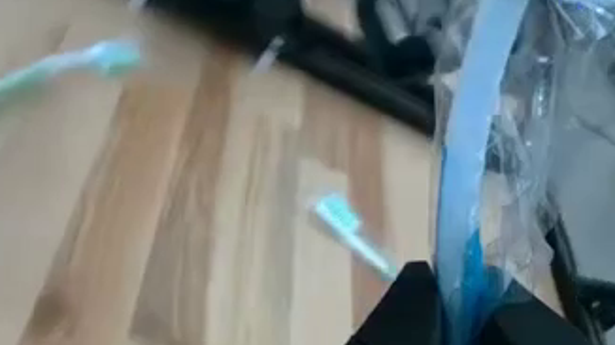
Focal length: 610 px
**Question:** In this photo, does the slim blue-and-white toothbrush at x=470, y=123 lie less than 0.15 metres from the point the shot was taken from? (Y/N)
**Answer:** Y

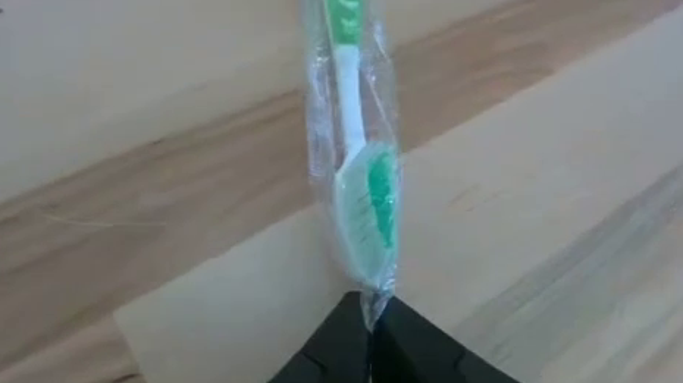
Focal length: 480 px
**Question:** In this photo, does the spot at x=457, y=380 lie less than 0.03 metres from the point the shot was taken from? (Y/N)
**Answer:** N

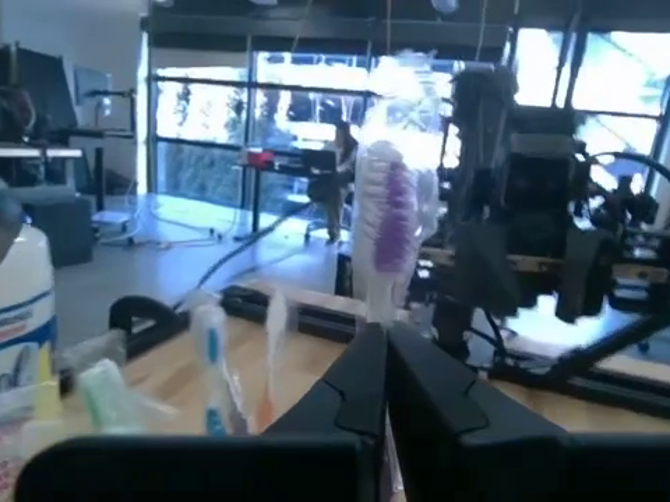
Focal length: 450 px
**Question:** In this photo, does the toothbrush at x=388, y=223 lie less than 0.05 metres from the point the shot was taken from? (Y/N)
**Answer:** N

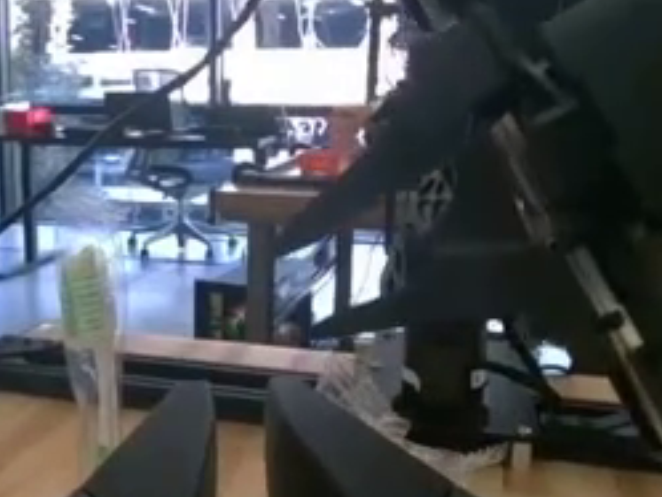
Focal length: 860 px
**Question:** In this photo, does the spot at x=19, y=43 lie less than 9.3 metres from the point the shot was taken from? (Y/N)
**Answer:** Y

